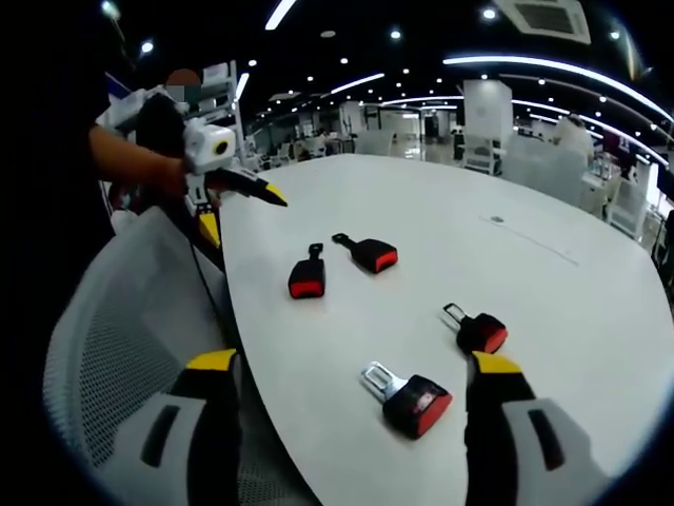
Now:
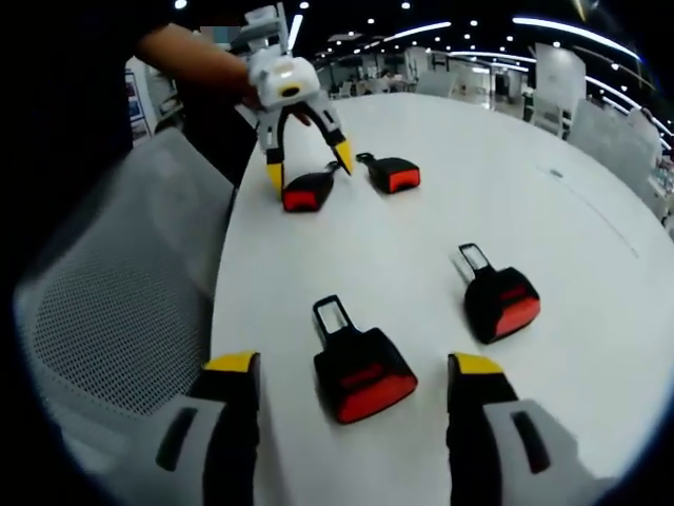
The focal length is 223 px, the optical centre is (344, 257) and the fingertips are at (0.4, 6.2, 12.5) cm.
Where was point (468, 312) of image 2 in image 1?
[462, 350]
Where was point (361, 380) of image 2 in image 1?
[422, 405]
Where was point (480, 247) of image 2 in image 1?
[458, 304]
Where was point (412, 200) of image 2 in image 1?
[394, 275]
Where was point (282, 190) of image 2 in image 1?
[289, 282]
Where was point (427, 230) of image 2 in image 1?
[414, 299]
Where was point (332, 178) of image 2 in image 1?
[323, 264]
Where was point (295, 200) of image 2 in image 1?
[301, 289]
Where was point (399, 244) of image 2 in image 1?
[398, 314]
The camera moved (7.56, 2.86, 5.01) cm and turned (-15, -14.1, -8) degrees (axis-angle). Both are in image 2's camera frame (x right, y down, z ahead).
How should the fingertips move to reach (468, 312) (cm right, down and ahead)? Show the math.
Match in image 1: (462, 350)
Lens distortion: too large to triangulate
Depth ≈ 14.4 cm
Right of the camera ≈ 9.2 cm
Down from the camera ≈ 4.1 cm
Offset = (right, down, depth) − fingertips = (9.2, 4.1, 14.4) − (0.4, 6.2, 12.5) = (8.8, -2.1, 1.9) cm
Between the fingers? no
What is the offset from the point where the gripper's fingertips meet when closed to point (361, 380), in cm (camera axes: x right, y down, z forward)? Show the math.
Match in image 1: (422, 405)
Lens distortion: too large to triangulate
Depth ≈ 10.2 cm
Right of the camera ≈ 0.9 cm
Down from the camera ≈ 6.3 cm
Offset = (right, down, depth) − fingertips = (0.9, 6.3, 10.2) − (0.4, 6.2, 12.5) = (0.5, 0.1, -2.3) cm
Between the fingers? yes
